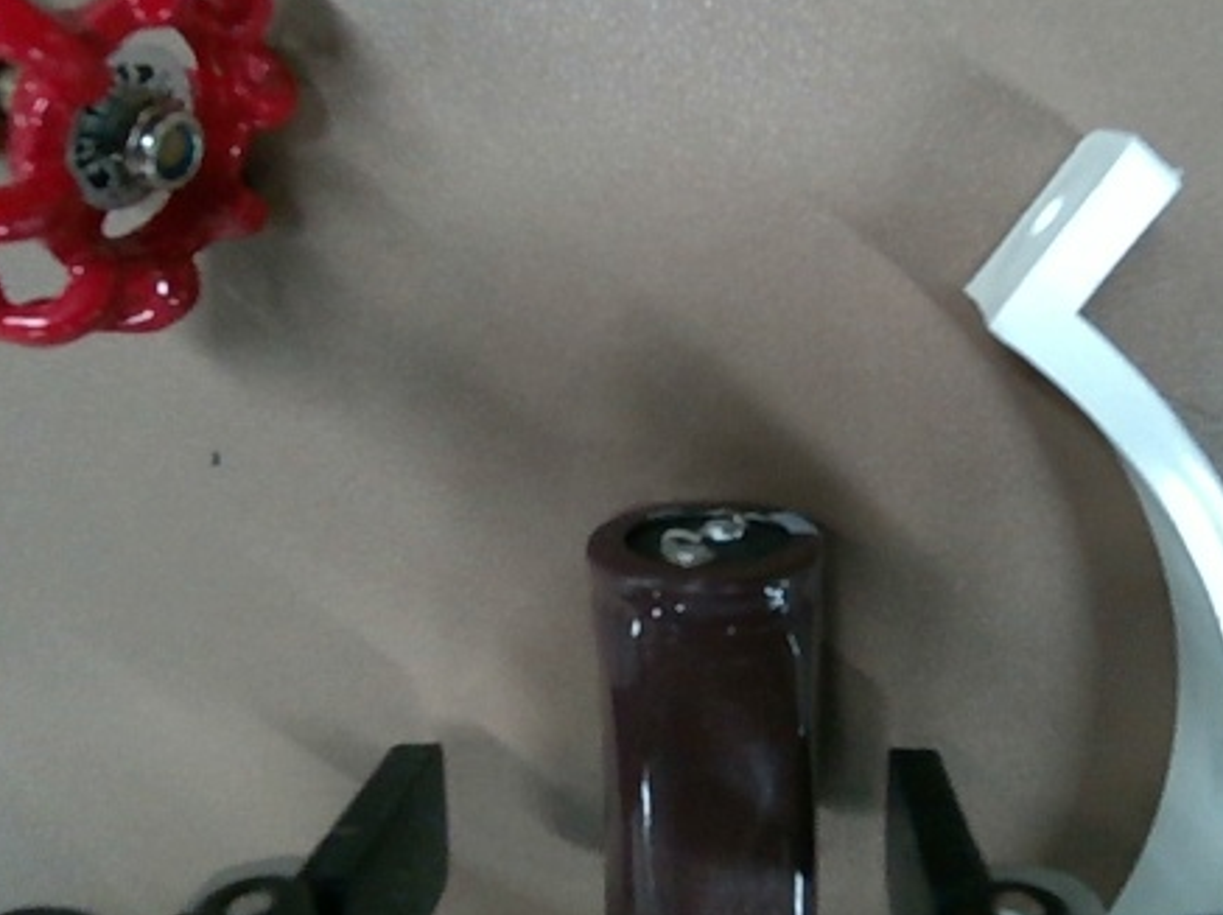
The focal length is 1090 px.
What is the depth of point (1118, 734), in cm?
15.7
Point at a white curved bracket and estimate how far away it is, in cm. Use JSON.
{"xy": [1185, 580], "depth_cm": 13.6}
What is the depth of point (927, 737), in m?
0.159
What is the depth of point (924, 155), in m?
0.139
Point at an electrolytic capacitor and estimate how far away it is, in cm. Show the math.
Position in the image: (706, 762)
Edge pixels: (603, 759), (815, 759)
Span in the image = 815 - 603 = 212 px
True span ≈ 2.6 cm
Distance from the camera = focal length × true span / span in the image = 1090 × 2.6 / 212 = 13.4 cm
